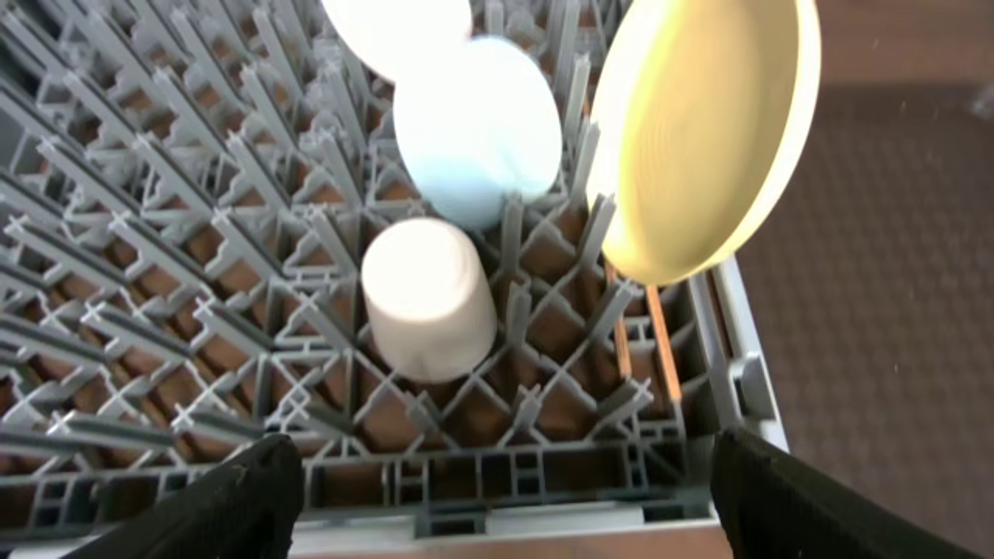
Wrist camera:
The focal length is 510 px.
Operator: How far must the end effector move forward until its tips are level with the small white cup near 426,289? Use meters.
Robot: 0.142
Operator: Compared with the jaws, is the small white cup near 426,289 on the left or the right?
Robot: left
